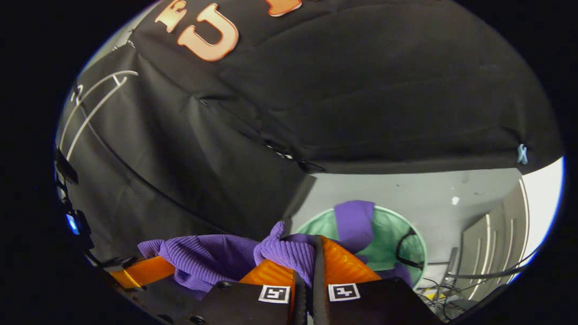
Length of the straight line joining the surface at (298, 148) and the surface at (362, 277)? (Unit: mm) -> 1064 millimetres
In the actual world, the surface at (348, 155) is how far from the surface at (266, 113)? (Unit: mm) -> 556 millimetres
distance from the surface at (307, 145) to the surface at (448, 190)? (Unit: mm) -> 906 millimetres
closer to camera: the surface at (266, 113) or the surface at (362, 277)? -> The surface at (362, 277)
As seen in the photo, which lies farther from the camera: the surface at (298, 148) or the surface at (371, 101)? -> The surface at (298, 148)
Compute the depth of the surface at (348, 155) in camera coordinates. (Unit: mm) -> 985 millimetres
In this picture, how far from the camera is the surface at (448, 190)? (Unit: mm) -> 608 millimetres
